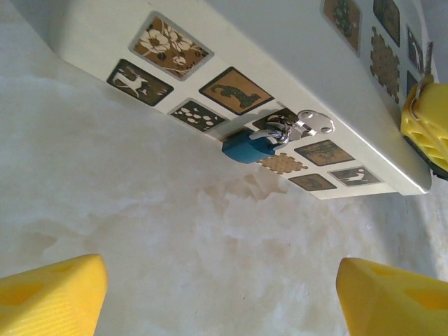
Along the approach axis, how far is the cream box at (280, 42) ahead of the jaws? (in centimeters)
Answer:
About 5.0 centimeters along the axis.
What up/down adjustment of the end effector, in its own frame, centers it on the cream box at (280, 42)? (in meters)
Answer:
Move 0.070 meters up.
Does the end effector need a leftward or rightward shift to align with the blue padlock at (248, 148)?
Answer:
Right!
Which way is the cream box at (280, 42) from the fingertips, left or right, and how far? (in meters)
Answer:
0.023 meters right, more or less.
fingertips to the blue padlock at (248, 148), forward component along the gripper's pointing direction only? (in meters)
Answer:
The blue padlock at (248, 148) is 0.091 meters ahead.
